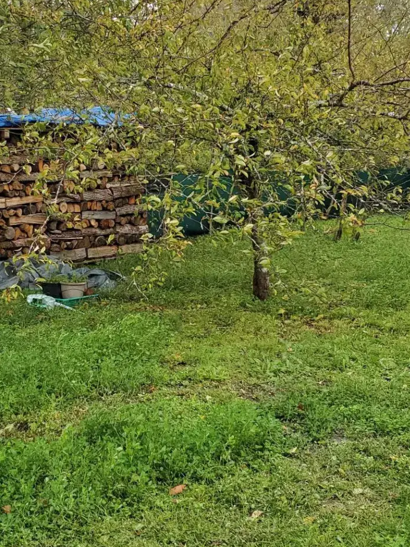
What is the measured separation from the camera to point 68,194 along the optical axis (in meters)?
10.0

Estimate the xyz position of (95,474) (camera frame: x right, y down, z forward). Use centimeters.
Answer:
(-61, 111, 360)

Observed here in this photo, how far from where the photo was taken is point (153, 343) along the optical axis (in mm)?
5858

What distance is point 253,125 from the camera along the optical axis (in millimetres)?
5324

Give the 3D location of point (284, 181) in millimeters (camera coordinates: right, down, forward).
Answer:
(686, -796, 5891)

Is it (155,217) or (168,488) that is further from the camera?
(155,217)

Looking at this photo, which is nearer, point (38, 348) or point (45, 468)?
point (45, 468)

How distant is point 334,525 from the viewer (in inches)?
128

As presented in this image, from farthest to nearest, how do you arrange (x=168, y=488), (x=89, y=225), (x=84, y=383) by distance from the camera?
(x=89, y=225), (x=84, y=383), (x=168, y=488)

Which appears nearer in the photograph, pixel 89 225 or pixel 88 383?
pixel 88 383

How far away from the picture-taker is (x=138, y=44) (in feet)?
20.3

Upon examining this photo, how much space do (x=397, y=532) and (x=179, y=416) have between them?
158 centimetres

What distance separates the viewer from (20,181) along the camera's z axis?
942cm

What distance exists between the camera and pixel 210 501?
346 centimetres

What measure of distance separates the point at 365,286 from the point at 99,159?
4.00 m

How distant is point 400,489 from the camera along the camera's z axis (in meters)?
3.61

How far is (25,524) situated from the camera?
10.6 ft

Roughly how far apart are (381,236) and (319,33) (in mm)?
5754

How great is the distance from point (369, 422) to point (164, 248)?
226 centimetres

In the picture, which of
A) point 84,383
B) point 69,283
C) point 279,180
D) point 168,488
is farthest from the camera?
point 69,283

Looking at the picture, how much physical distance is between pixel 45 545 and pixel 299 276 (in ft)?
20.4

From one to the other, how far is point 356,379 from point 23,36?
5.08 meters

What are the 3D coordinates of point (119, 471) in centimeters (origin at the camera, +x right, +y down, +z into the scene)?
(-47, 109, 363)
